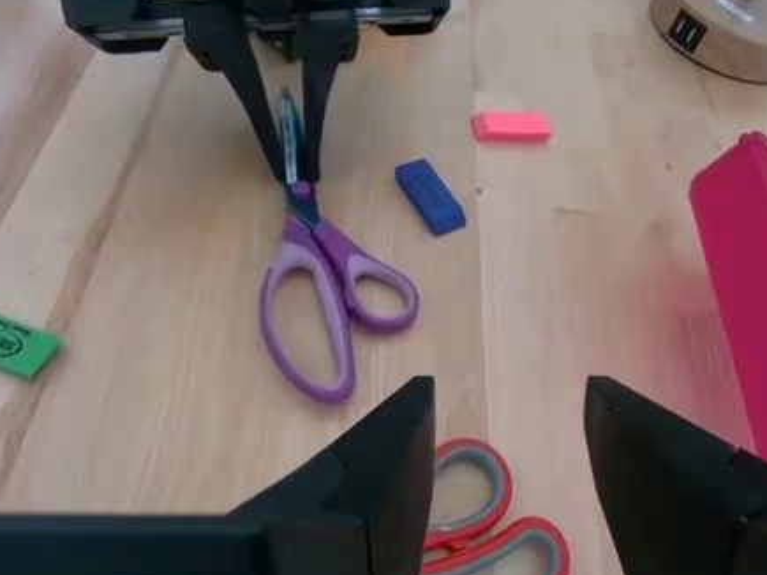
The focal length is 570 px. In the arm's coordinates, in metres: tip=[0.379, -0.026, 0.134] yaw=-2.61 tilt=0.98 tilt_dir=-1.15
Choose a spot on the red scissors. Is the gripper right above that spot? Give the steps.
Red scissors: pixel (476, 552)
Spot straight below the gripper: (420, 553)
Error right in the picture ≈ 0.020 m
Error up in the picture ≈ -0.001 m
Picture right, in the arm's axes = (cos(yaw), sin(yaw)) = (cos(-2.61), sin(-2.61)) = (-0.862, -0.507)
Picture up, in the arm's axes = (-sin(yaw), cos(yaw)) = (0.507, -0.862)
Move = error right × picture right + error up × picture up = 0.020 × (-0.862, -0.507) + (-0.001) × (0.507, -0.862) = (-0.018, -0.009) m
Goal = tip + move = (0.379, -0.026) + (-0.018, -0.009) = (0.361, -0.035) m
Distance to move = √((-0.018)² + (-0.009)²) = 0.02012 m
Lined up (within 0.02 m)? 0.02012 ≥ 0.02, so no
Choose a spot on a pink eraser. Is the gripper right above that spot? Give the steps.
Pink eraser: pixel (499, 126)
Spot straight below the gripper: (420, 553)
Error right in the picture ≈ 0.039 m
Error up in the picture ≈ 0.251 m
Picture right, in the arm's axes = (cos(yaw), sin(yaw)) = (cos(-2.61), sin(-2.61)) = (-0.862, -0.507)
Picture up, in the arm's axes = (-sin(yaw), cos(yaw)) = (0.507, -0.862)
Move = error right × picture right + error up × picture up = 0.039 × (-0.862, -0.507) + 0.251 × (0.507, -0.862) = (0.094, -0.236) m
Goal = tip + move = (0.379, -0.026) + (0.094, -0.236) = (0.473, -0.262) m
Distance to move = √(0.094² + (-0.236)²) = 0.254 m
Lined up (within 0.02 m)? 0.254 ≥ 0.02, so no
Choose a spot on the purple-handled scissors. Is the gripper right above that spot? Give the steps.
Purple-handled scissors: pixel (320, 251)
Spot straight below the gripper: (420, 553)
Error right in the picture ≈ -0.057 m
Error up in the picture ≈ 0.137 m
Picture right, in the arm's axes = (cos(yaw), sin(yaw)) = (cos(-2.61), sin(-2.61)) = (-0.862, -0.507)
Picture up, in the arm's axes = (-sin(yaw), cos(yaw)) = (0.507, -0.862)
Move = error right × picture right + error up × picture up = -0.057 × (-0.862, -0.507) + 0.137 × (0.507, -0.862) = (0.119, -0.089) m
Goal = tip + move = (0.379, -0.026) + (0.119, -0.089) = (0.498, -0.115) m
Distance to move = √(0.119² + (-0.089)²) = 0.149 m
Lined up (within 0.02 m)? 0.149 ≥ 0.02, so no
